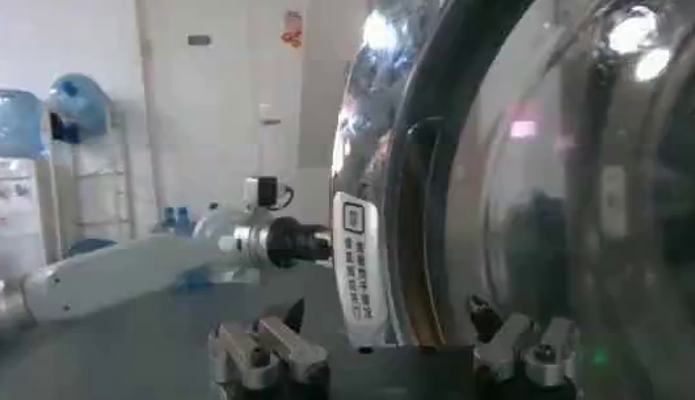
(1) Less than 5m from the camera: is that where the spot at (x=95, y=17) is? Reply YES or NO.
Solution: YES
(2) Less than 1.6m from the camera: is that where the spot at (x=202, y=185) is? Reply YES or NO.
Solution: NO
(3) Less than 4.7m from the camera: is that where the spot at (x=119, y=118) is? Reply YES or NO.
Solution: YES
